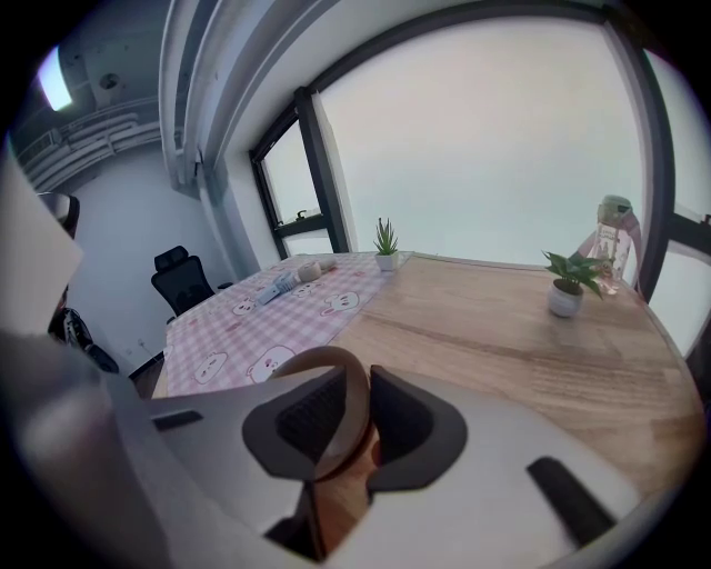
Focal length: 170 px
Query: please estimate depth for pixel x=480, y=212
Spell it out.
Result: Five hundred ninety-six millimetres.
Query: Is pixel x=330, y=342 or pixel x=433, y=358 the nearer one?
Result: Pixel x=433, y=358.
Query: Pixel x=389, y=348 and pixel x=330, y=342: distance? Spell it out.
Result: Ninety-four millimetres.
Query: Under 1000 millimetres from the camera, pixel x=454, y=172?
Result: Yes.
Query: farther from camera: pixel x=389, y=348 than pixel x=429, y=157?
Result: No.
Query: How far into the scene is pixel x=511, y=297, counting from the camera? Spell it out.
Result: Two hundred thirty-six millimetres.
